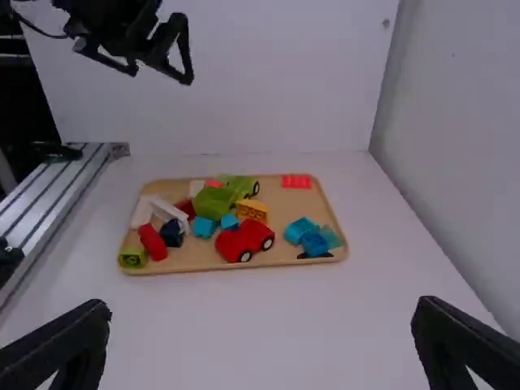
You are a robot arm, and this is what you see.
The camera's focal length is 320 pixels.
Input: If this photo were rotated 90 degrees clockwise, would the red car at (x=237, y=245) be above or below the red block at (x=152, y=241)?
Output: Below.
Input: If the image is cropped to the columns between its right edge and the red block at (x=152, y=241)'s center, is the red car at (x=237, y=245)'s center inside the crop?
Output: Yes.
